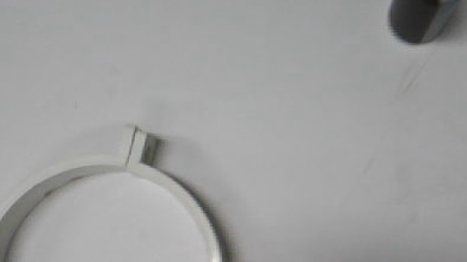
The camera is 11.7 inches above the table.
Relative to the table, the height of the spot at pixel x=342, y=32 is 0.0 inches.
